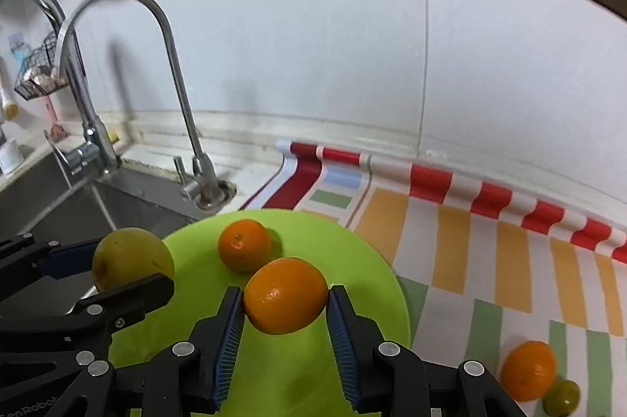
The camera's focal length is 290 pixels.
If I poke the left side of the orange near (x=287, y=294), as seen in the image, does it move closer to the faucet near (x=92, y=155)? No
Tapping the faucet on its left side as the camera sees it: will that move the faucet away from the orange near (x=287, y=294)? No
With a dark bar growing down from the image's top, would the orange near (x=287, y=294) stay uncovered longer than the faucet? Yes
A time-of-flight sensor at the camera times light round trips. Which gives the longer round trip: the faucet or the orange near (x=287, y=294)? The faucet
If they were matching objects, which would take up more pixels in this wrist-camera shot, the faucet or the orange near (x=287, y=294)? The orange
